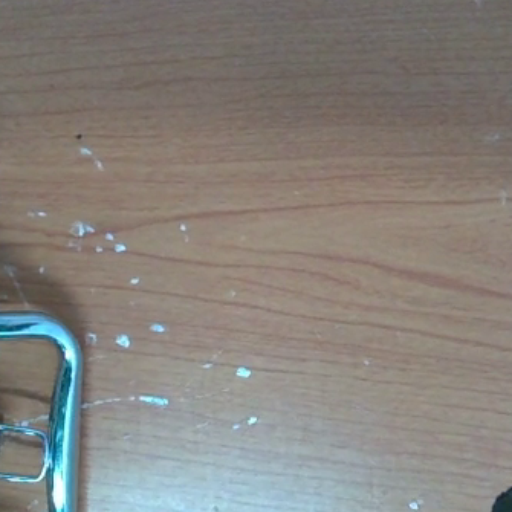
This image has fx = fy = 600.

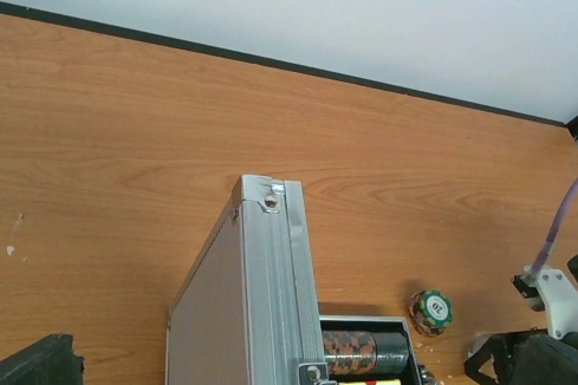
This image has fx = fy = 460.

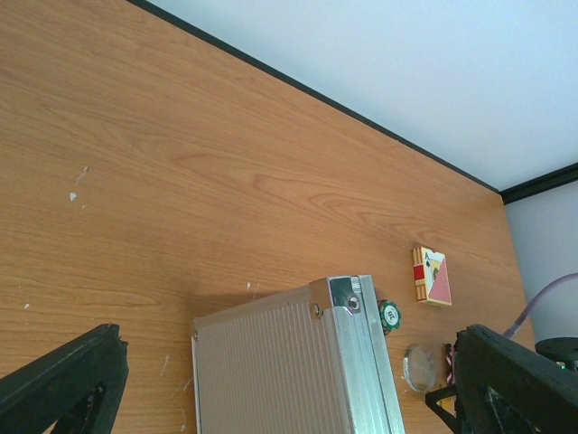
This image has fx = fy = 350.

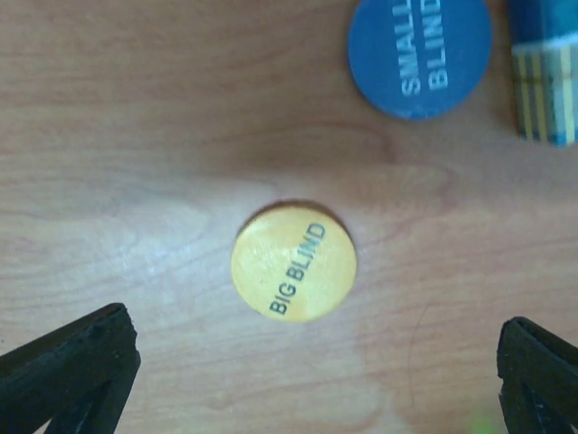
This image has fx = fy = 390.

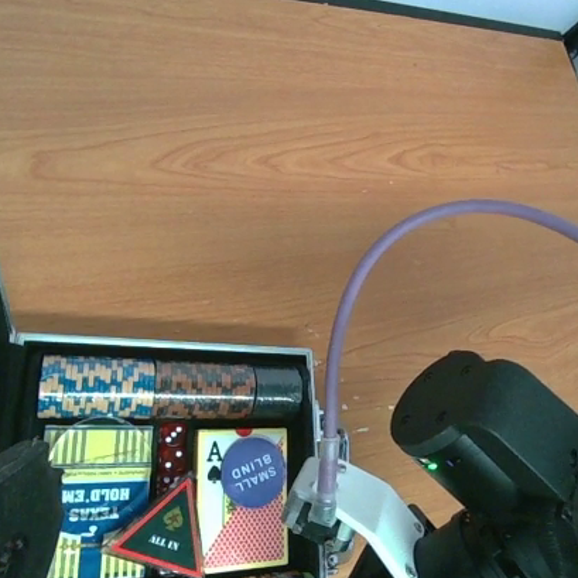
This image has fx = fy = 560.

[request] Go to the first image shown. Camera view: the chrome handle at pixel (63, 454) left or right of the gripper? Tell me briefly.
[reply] Left, that's it.
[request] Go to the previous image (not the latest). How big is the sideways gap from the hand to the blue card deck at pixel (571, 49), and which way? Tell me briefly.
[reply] Something like 7.2 centimeters right.
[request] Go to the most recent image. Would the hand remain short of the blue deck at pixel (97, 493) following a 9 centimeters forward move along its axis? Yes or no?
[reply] yes
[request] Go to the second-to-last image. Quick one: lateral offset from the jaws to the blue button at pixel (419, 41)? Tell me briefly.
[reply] Roughly 3.1 centimeters right for the blue button at pixel (419, 41).
